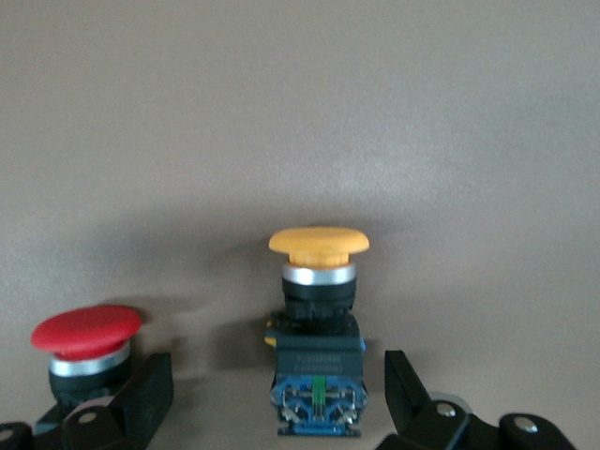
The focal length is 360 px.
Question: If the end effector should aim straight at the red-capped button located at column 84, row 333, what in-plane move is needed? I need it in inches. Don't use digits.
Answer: Left by three inches, up by one inch

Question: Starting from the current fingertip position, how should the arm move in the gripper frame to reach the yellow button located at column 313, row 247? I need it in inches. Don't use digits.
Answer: Right by one inch, up by two inches, back by one inch

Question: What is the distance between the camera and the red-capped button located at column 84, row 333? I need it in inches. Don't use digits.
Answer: Six inches

